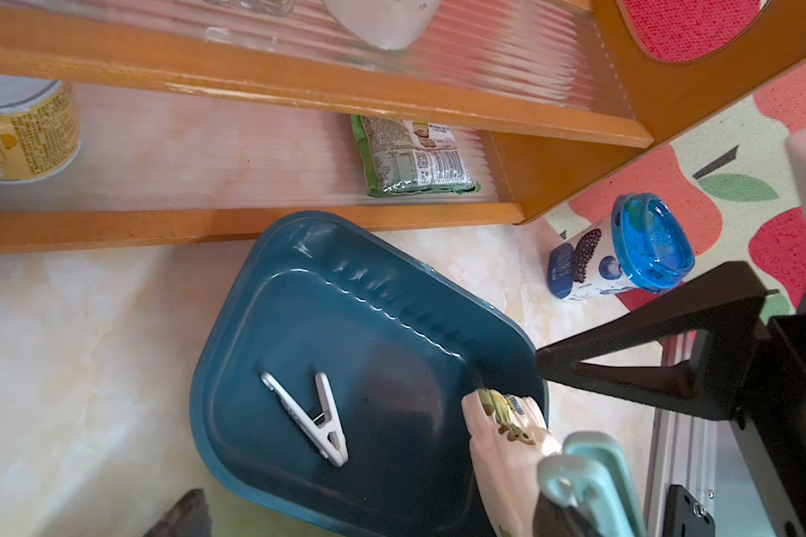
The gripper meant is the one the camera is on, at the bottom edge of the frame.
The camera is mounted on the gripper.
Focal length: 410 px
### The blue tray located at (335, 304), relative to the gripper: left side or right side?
left

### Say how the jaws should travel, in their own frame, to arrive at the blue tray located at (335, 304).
1.2 inches left, 3.0 inches down, 8.5 inches forward

